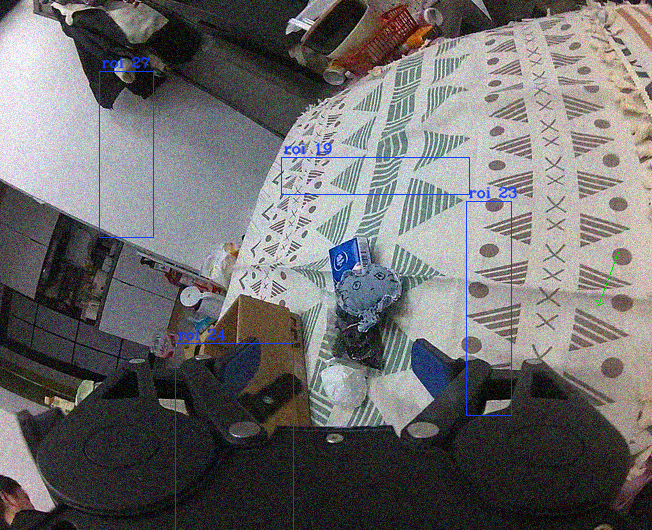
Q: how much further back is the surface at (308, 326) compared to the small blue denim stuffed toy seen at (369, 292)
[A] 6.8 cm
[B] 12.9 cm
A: B
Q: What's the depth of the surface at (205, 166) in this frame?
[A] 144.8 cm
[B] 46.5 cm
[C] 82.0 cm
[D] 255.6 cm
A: A
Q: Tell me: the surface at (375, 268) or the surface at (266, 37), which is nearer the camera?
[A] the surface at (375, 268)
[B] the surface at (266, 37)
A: A
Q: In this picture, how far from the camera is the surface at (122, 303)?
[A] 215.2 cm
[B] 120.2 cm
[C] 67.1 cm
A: A
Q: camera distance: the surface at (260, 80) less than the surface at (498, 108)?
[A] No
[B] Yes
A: A
